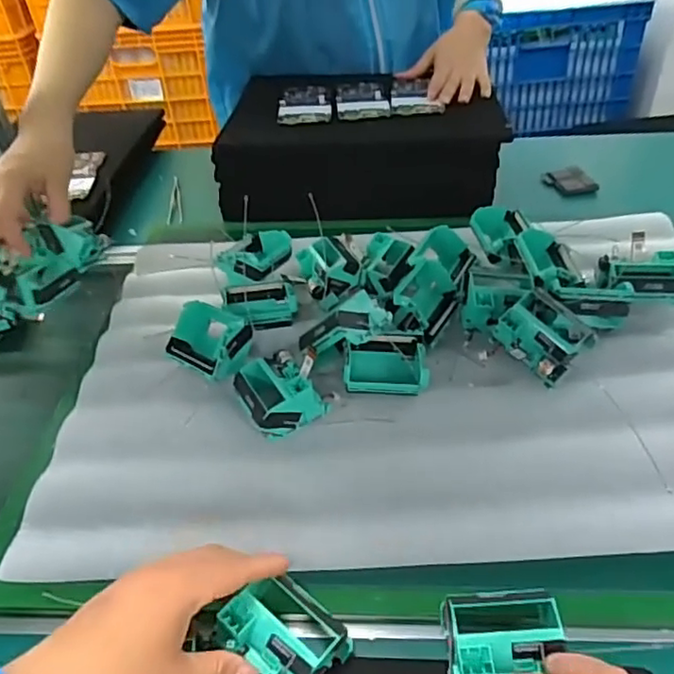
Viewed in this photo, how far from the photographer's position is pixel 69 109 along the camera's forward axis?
2.052ft

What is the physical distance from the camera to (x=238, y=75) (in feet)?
2.985

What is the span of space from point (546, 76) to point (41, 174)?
1.249 meters

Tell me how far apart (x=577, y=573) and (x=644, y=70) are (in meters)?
1.460

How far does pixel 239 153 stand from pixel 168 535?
496 mm

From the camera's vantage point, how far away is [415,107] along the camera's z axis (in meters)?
0.761

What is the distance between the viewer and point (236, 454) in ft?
1.590

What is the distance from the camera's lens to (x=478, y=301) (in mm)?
542

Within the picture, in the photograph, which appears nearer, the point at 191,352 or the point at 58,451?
the point at 58,451

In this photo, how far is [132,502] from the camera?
1.512 feet

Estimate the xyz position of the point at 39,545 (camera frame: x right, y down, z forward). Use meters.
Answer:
(-0.212, 0.148, 0.432)

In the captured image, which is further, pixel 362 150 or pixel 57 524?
pixel 362 150

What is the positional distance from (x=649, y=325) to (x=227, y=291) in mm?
402

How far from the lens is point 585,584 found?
45.0cm

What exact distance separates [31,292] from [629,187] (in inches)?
48.02

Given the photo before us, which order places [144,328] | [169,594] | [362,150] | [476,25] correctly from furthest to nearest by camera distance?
1. [476,25]
2. [362,150]
3. [144,328]
4. [169,594]

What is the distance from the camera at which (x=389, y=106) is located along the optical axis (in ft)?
2.568

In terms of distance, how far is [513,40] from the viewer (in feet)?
4.583

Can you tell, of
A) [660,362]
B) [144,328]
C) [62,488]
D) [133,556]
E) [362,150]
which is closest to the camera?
[133,556]

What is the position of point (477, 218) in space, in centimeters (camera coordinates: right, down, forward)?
(15.6, -13.2, 67.4)

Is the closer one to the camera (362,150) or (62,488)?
(62,488)

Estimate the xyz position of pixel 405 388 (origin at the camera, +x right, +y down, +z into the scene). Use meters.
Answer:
(0.056, 0.042, 0.495)

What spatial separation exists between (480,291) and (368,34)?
510 millimetres
